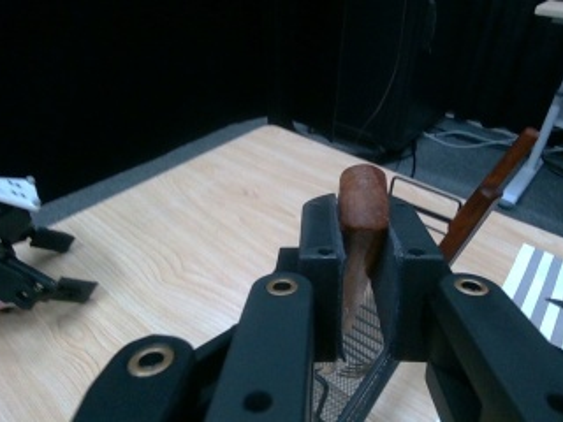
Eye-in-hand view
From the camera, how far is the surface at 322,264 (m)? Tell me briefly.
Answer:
0.07 meters from the camera.
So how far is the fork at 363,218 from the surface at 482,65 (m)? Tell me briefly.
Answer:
I'd say 2.28 meters.
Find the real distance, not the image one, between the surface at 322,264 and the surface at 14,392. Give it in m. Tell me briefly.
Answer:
That's roughly 0.39 meters.
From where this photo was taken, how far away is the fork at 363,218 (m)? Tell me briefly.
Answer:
I'd estimate 0.09 meters.
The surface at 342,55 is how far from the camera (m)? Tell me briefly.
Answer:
1.70 meters or so.
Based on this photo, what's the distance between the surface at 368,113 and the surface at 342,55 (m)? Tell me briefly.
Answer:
About 0.29 meters.
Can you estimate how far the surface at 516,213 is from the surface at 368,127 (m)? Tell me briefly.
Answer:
About 0.75 meters apart.
